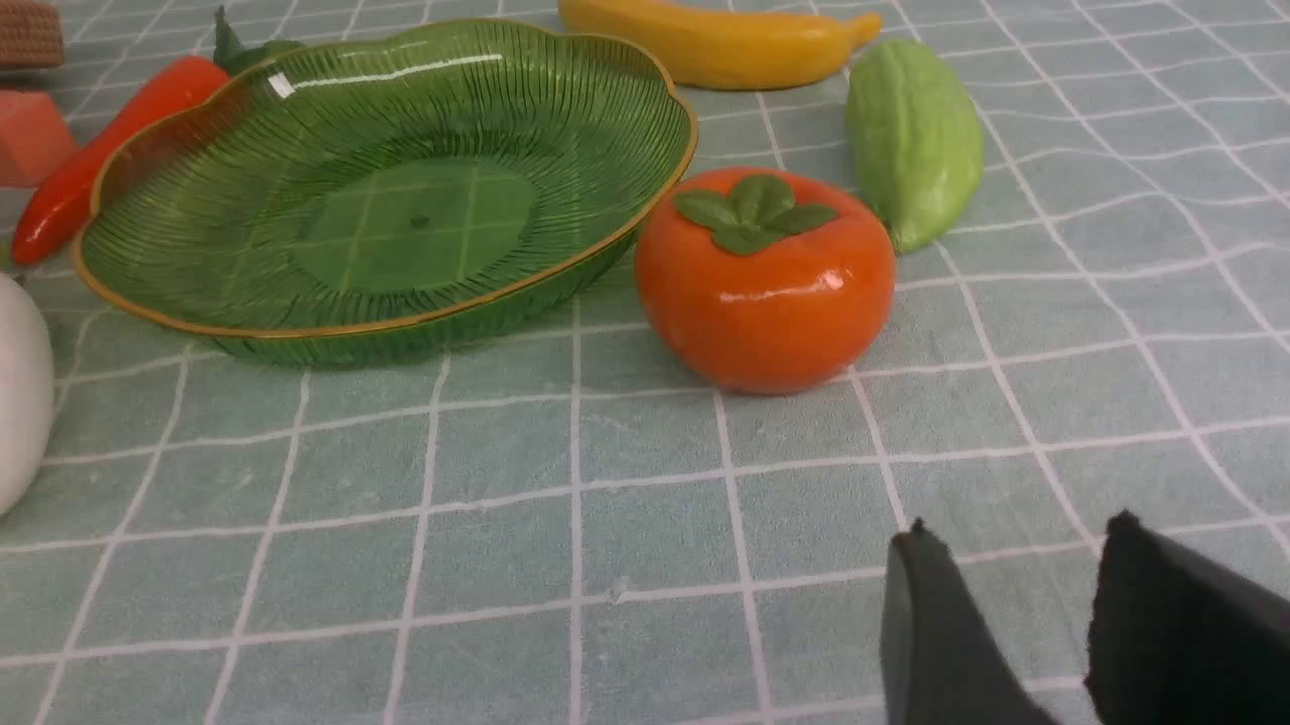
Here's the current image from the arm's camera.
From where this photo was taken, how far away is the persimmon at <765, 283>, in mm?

273

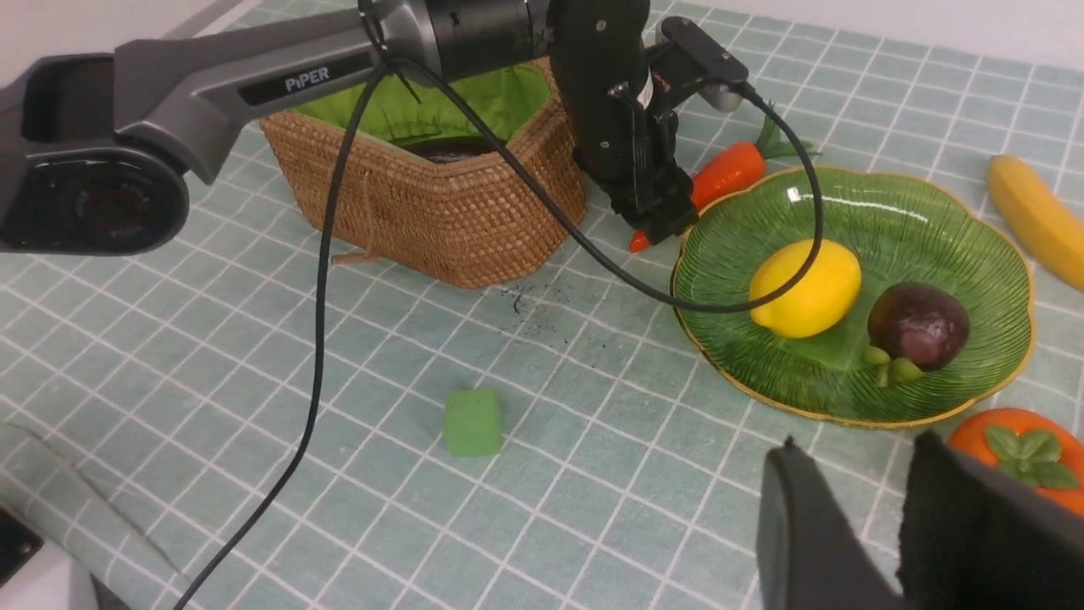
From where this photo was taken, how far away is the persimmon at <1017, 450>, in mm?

452

